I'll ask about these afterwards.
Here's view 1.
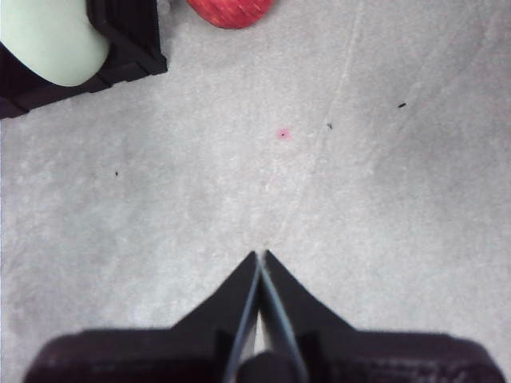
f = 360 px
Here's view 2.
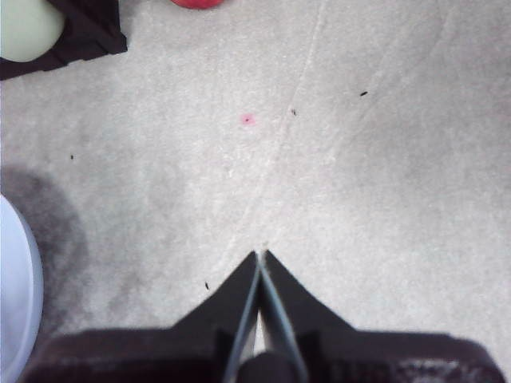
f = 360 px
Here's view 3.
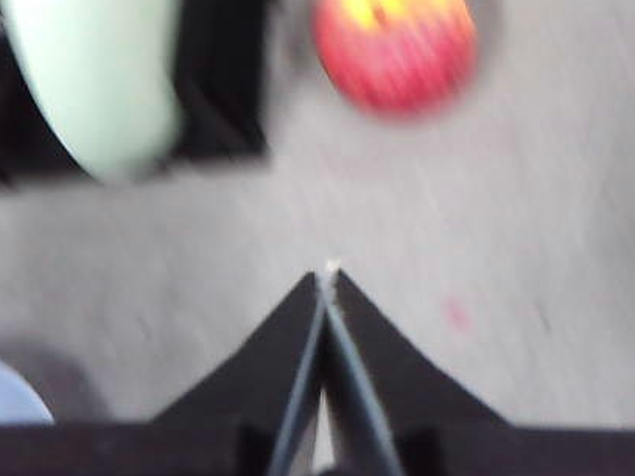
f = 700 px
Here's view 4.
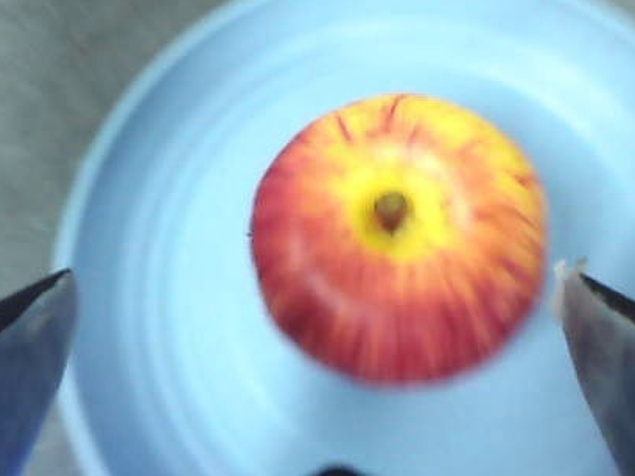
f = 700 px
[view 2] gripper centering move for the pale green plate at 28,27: left by 15.8 cm, up by 8.8 cm
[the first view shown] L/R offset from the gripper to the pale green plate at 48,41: left by 13.7 cm
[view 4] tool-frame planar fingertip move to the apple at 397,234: right by 1.3 cm, up by 1.0 cm
